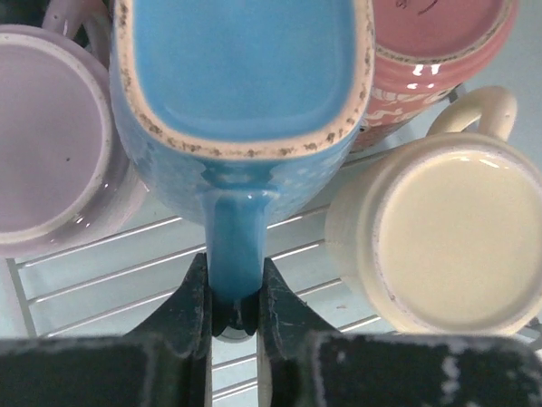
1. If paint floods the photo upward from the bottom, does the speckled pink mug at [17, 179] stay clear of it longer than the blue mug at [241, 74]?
no
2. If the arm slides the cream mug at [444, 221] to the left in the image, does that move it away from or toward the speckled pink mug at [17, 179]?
toward
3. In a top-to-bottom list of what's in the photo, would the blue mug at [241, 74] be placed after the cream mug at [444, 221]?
no
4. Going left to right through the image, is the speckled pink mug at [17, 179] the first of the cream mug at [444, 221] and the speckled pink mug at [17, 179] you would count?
yes
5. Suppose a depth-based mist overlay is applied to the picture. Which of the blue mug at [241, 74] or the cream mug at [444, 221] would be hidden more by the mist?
the cream mug
